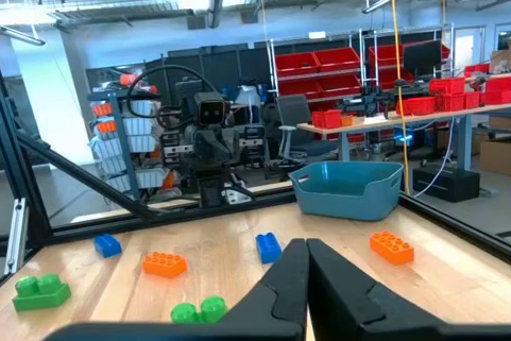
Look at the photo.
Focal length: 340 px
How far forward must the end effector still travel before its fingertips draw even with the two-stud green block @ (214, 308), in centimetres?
Looks like 20.2 cm.
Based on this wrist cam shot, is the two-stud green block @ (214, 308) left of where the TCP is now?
Yep.
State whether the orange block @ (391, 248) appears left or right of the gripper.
Right.
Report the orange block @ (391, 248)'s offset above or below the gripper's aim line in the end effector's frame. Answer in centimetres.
Shift 18.3 cm down.
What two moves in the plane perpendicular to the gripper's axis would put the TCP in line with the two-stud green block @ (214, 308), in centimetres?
Shift 7.2 cm left and 18.7 cm down.
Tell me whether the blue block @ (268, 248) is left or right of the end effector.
For the blue block @ (268, 248), it's left.
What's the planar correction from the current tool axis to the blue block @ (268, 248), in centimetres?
Go 1.6 cm left and 20.4 cm down.
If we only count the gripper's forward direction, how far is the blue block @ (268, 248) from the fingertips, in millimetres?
Still 361 mm.
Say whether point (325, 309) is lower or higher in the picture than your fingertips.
In the picture, point (325, 309) appears lower than the fingertips.
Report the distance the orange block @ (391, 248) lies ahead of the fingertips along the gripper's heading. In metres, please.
0.325 m more.
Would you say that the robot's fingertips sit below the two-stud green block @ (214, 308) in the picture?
Nope.
